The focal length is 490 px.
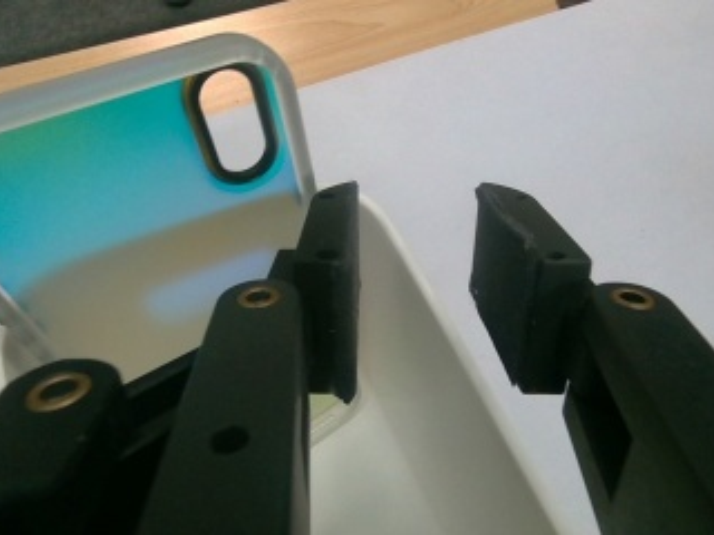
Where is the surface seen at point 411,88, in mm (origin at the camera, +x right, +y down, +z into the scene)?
(34, -109, 292)

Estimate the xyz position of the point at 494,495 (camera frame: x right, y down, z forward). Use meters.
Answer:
(0.037, 0.062, 0.128)

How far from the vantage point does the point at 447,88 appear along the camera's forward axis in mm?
295

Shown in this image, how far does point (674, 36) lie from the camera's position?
0.343 meters

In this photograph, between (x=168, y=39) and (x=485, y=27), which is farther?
(x=485, y=27)

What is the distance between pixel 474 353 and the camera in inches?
8.58

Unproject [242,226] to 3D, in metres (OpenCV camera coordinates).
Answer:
(-0.031, -0.011, 0.134)

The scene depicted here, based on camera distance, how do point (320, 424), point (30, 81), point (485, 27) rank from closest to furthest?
1. point (320, 424)
2. point (30, 81)
3. point (485, 27)

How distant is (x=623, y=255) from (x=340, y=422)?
0.173 metres

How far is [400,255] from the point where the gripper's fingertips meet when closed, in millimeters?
23

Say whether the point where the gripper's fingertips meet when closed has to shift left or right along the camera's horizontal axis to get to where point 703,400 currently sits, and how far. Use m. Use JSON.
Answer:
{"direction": "right", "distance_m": 0.031}

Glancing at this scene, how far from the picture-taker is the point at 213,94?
274 millimetres

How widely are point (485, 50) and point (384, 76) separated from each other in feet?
0.248

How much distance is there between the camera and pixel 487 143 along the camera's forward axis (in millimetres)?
277

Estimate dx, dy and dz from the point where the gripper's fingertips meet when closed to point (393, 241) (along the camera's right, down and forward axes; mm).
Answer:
(-1, -2, 24)

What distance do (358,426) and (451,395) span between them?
3.02 inches

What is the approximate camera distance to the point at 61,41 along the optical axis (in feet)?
3.842

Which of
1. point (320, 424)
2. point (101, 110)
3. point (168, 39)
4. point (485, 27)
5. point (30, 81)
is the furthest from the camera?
point (485, 27)

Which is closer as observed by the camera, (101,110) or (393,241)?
(101,110)

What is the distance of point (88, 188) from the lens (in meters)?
0.103

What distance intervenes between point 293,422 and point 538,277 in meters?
0.049

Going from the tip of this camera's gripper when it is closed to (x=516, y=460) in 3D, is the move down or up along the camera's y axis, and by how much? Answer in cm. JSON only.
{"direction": "down", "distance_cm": 4.9}

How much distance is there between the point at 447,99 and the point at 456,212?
8.2cm

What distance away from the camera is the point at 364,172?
260mm

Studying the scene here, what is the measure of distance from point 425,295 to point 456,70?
227 millimetres

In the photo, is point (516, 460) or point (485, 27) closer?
point (516, 460)

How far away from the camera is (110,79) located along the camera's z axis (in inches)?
3.56
